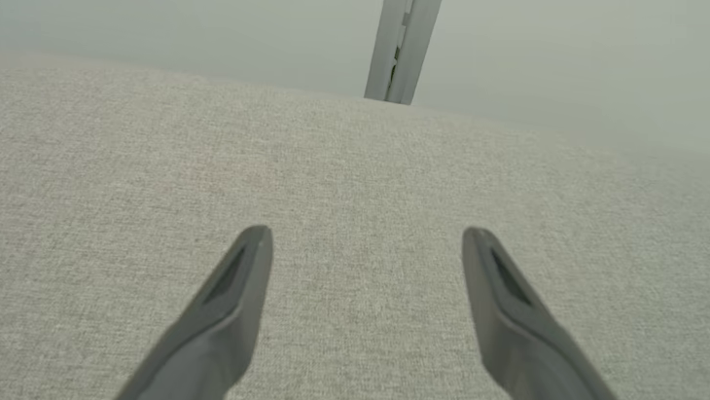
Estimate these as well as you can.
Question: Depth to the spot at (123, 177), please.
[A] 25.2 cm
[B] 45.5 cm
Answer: A

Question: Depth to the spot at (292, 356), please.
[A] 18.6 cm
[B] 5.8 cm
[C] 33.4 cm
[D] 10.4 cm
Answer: A

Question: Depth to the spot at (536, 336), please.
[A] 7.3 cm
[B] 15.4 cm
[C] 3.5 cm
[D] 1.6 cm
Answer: A

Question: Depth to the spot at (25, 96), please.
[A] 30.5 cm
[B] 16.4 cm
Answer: A

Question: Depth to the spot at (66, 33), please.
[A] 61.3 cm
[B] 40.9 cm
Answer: A

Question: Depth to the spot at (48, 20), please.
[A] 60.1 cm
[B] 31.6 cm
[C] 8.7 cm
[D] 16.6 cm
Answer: A

